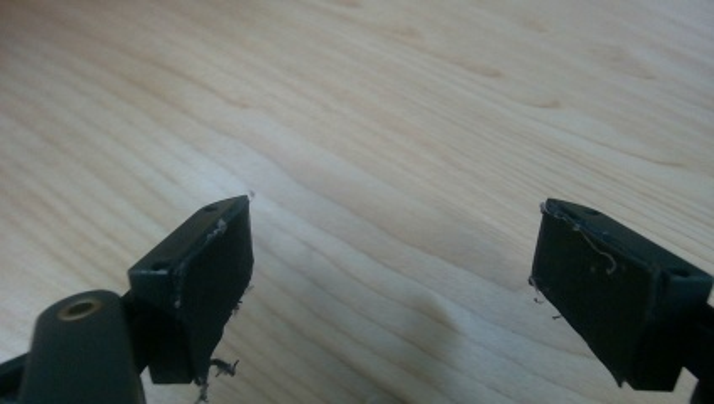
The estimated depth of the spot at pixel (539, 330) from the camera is 12.7 cm.
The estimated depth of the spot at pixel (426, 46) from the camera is 19.3 cm.
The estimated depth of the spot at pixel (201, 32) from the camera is 16.9 cm.
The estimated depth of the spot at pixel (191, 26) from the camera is 17.1 cm.
